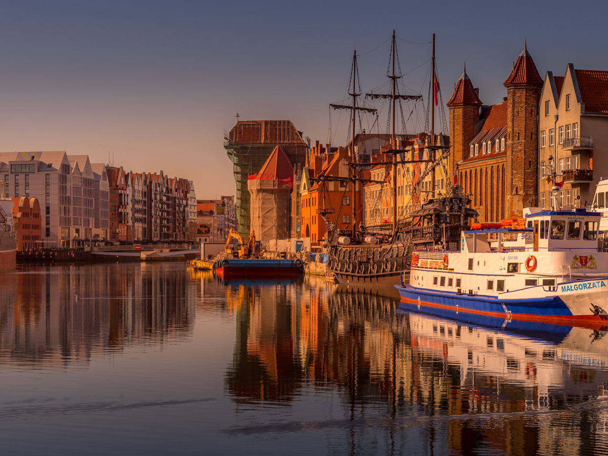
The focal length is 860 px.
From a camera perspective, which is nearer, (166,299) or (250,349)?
(250,349)

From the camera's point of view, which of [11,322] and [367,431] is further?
[11,322]

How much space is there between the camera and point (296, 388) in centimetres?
2943

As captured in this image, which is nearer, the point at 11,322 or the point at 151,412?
the point at 151,412

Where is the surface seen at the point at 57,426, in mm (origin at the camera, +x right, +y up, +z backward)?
(-6757, -5438, -23662)

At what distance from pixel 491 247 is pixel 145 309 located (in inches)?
999

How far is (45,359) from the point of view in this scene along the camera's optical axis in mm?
36830

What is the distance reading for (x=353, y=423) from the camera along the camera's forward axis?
23.8m

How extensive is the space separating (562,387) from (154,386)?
13.8 meters

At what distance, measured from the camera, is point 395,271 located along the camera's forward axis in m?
78.1

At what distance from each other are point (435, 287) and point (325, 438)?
34.8 meters

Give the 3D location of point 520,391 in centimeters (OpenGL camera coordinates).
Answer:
(700, -528, -2776)

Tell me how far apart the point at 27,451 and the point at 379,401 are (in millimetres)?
10764

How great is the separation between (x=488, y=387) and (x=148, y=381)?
1193cm

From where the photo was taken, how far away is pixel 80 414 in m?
25.3

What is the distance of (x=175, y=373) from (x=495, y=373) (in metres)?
12.0

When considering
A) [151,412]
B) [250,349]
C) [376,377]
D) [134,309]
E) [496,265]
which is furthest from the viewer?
[134,309]

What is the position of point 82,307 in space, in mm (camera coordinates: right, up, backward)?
(-16533, -5947, -64354)

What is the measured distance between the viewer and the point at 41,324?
5159 centimetres

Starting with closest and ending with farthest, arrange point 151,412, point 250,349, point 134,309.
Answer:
1. point 151,412
2. point 250,349
3. point 134,309

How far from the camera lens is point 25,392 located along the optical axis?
2869 cm

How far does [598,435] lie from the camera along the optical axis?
21755 millimetres

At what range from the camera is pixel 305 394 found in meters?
28.1
